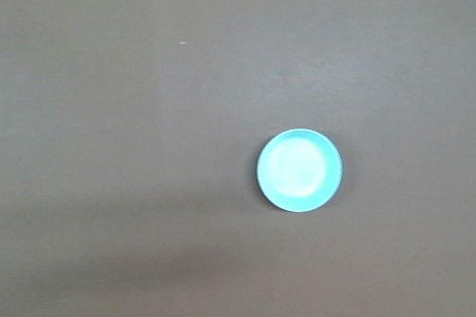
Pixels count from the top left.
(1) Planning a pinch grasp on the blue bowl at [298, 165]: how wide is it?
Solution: 123 mm
